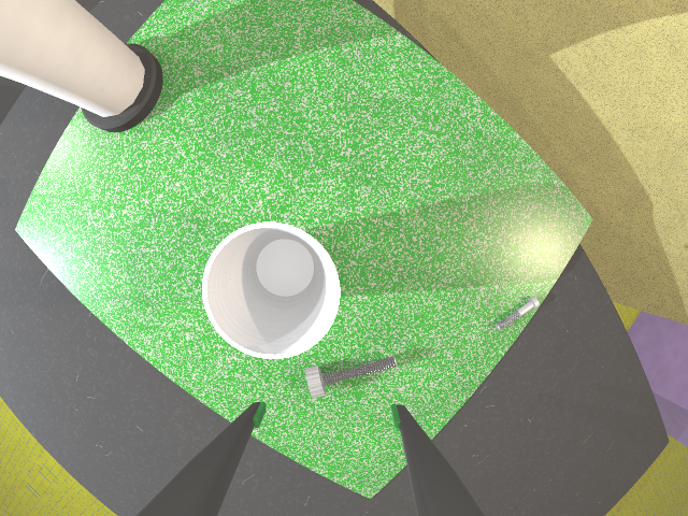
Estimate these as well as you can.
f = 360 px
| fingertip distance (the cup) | 17.5 cm |
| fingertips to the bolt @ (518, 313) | 25.7 cm |
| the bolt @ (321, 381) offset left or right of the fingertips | 1.5 cm left |
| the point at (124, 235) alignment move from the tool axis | 20.6 cm left, 7.3 cm up |
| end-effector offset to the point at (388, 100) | 4.5 cm right, 19.5 cm up, 17.7 cm forward |
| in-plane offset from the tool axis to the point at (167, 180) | 15.8 cm left, 12.4 cm up |
